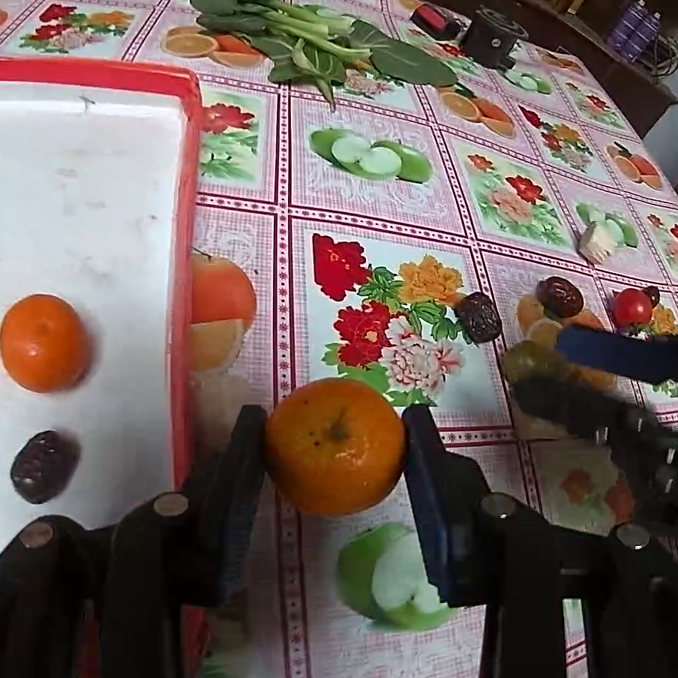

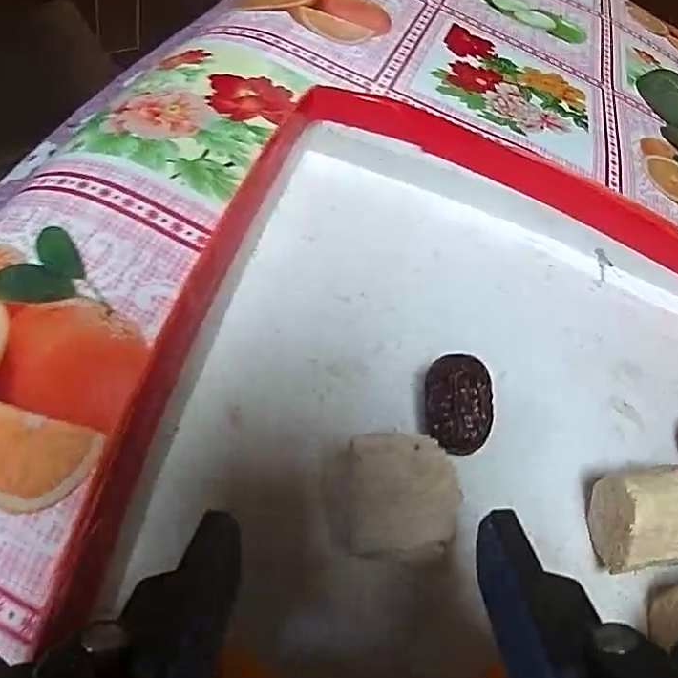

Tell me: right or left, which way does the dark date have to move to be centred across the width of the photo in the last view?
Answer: left
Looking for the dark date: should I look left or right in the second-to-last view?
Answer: left
